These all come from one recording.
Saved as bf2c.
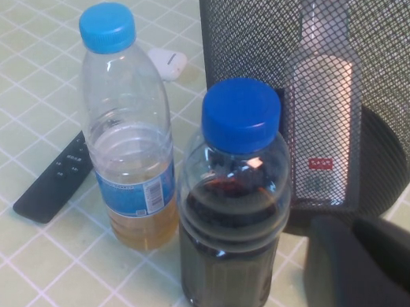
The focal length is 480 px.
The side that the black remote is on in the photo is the left.
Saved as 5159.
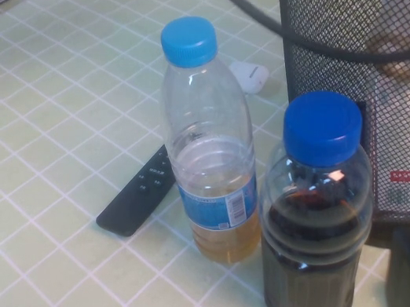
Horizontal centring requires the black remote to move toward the right.
